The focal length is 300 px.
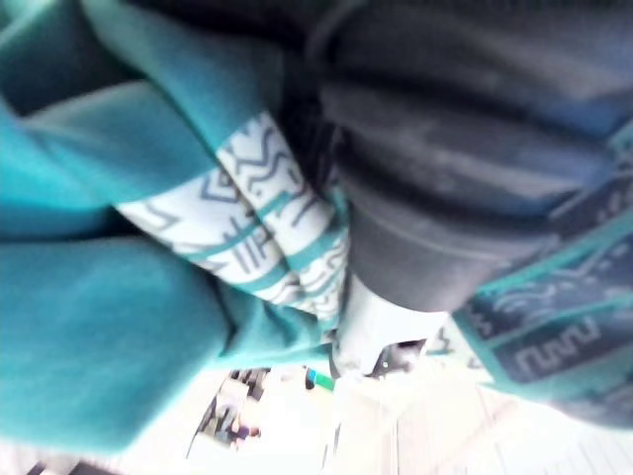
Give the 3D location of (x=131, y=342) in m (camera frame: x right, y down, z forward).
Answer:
(-0.042, 0.021, 0.065)

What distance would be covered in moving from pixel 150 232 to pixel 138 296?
14 mm

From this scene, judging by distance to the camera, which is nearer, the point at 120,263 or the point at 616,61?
the point at 616,61

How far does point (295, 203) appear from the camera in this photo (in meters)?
0.071

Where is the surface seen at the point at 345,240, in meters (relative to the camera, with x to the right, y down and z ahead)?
(0.005, -0.002, 0.073)

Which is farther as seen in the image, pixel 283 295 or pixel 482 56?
pixel 283 295

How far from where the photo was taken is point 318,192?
0.231ft

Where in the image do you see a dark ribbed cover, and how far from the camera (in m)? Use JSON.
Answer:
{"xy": [466, 198], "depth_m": 0.053}

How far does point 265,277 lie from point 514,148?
2.22 inches

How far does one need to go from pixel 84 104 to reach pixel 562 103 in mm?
80

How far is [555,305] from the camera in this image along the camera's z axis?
70 mm

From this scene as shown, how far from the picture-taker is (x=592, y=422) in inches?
3.01

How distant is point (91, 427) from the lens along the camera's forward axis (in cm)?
6.3

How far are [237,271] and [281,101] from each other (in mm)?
39

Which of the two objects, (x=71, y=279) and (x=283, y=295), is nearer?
(x=71, y=279)

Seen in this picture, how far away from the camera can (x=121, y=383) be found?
2.58 inches

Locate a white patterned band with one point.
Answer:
(266,228)

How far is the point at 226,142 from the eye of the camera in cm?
5.9

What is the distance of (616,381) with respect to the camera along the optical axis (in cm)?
7.7
